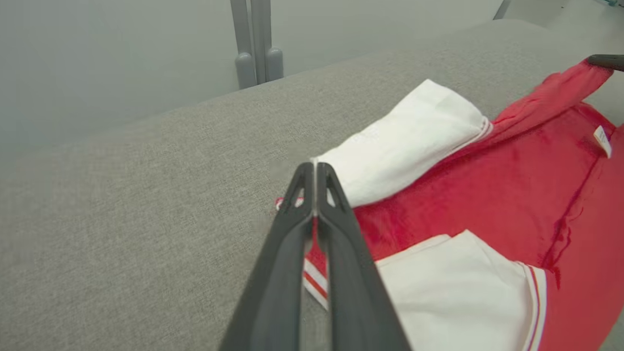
The extra depth of the spot at column 521, row 170 over the spot at column 287, row 223 is 18.6 centimeters.
The extra depth of the spot at column 300, row 129 over the spot at column 442, row 222 is 6.4 centimeters.
The extra depth of the spot at column 88, row 122 over the spot at column 75, row 341 is 35.7 centimeters.
Taking depth into account, the spot at column 521, row 170 and the spot at column 300, row 129 are 21.9 centimeters apart.
The depth of the spot at column 581, row 197 is 24.8 centimeters.
The Euclidean distance from the spot at column 581, row 197 to the spot at column 442, row 222 measures 14.0 centimeters.
